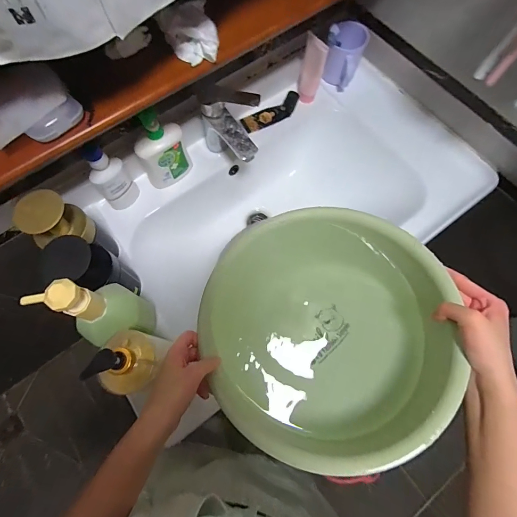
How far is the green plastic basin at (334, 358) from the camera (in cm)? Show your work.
Edge pixels: (199, 351), (462, 351)
True span ~ 35.0 cm
Span in the image = 462 - 199 = 263 px
Focal length ~ 320 px
Depth = focal length * true span / span in the image = 320 * 35.0 / 263 = 42.6 cm
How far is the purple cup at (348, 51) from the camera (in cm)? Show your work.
Edge pixels: (356, 21), (329, 84)
True span ~ 15.3 cm
Span in the image = sqrt((356 - 329)**2 + (84 - 21)**2) = 69 px
Depth = focal length * true span / span in the image = 320 * 15.3 / 69 = 71.0 cm
